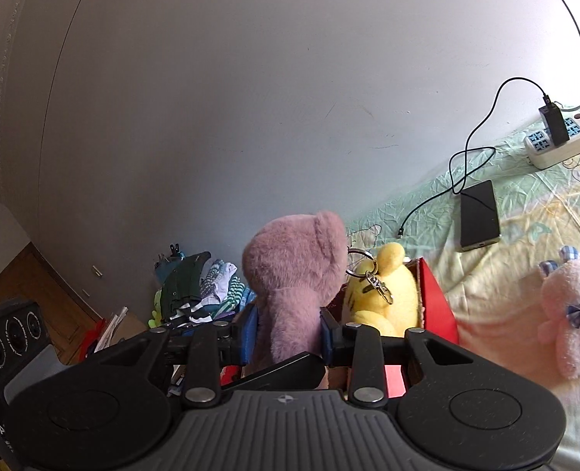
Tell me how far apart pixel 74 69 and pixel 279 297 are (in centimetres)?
115.9

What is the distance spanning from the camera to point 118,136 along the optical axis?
0.833m

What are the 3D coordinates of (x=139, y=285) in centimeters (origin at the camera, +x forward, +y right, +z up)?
(140.0, -81.8, -26.8)

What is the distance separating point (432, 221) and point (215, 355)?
536mm

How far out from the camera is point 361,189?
2.332 ft

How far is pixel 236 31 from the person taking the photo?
54.5 centimetres

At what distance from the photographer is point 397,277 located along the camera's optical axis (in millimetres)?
242

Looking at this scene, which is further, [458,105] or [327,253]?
[458,105]

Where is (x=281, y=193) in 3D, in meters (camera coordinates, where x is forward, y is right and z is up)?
(0.791, -0.024, 0.117)

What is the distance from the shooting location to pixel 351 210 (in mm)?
757

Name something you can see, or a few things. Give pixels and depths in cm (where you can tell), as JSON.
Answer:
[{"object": "key ring", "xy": [369, 275]}, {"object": "pink bear", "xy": [569, 310]}, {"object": "power strip", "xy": [545, 158]}, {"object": "sheet", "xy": [516, 260], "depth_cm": 30.4}, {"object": "yellow toy", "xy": [402, 299], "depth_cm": 22.7}, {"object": "phone", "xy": [480, 216], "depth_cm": 40.7}]

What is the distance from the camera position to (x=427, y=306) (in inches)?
9.01

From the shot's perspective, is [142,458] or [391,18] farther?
[391,18]

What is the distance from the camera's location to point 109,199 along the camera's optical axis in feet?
3.428

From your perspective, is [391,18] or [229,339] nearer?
[229,339]

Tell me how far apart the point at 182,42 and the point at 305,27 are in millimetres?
328

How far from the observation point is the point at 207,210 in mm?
914

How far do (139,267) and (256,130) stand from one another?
0.972 meters
